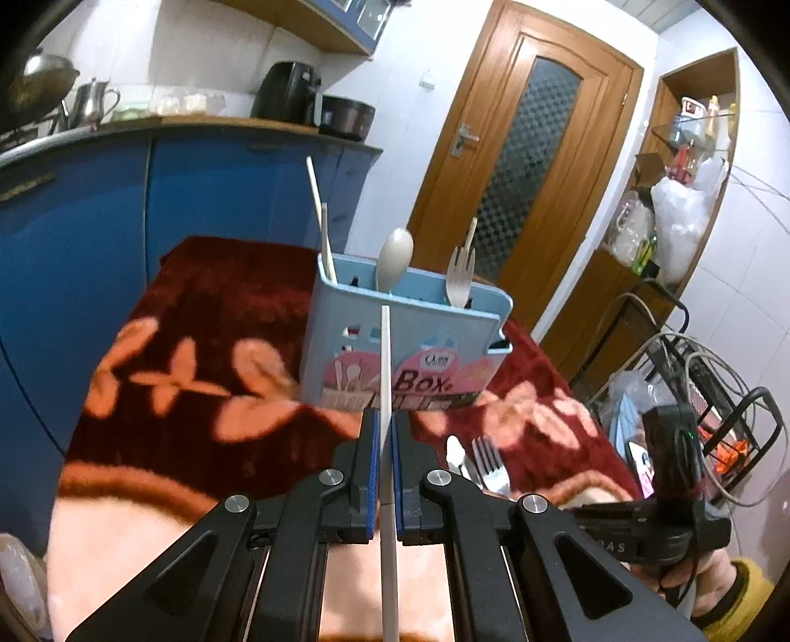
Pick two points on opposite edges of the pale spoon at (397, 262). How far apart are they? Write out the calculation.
Physical span ≈ 2.6 cm
Endpoints: (379, 255), (408, 266)
Span in the image = √((408 − 379)² + (266 − 255)²) = 31 px
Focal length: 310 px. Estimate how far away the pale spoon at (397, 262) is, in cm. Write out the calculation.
Distance = focal length × physical span / span in the image = 310 × 2.6 / 31 = 26.0 cm
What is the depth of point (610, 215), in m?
1.094
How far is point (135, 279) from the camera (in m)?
0.467
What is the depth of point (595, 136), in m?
0.983
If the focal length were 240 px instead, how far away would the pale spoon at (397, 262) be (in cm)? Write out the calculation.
Distance = focal length × physical span / span in the image = 240 × 2.6 / 31 = 20.1 cm
